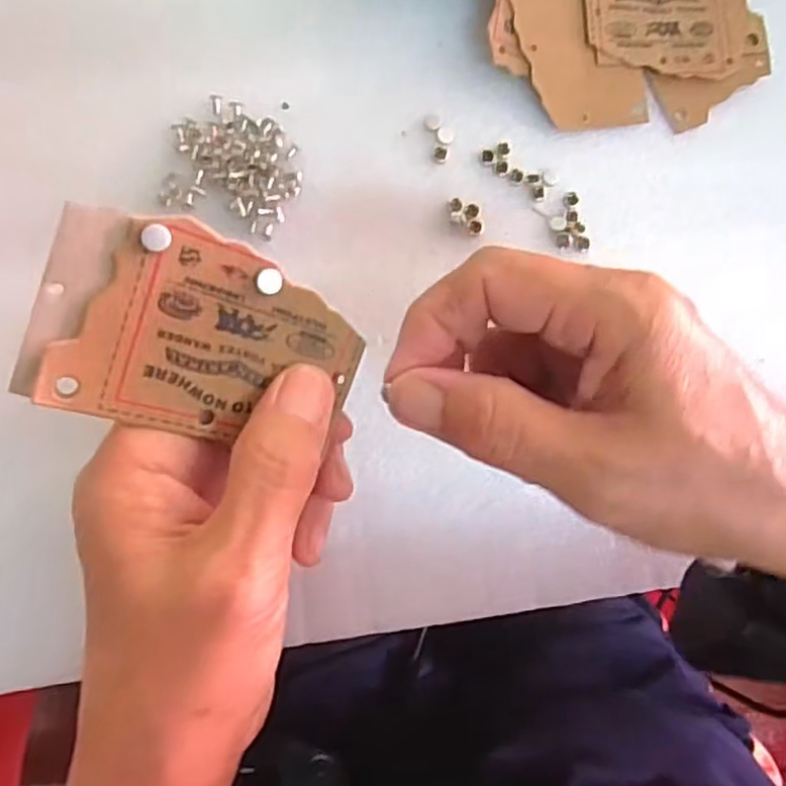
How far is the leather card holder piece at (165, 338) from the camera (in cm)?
18.9
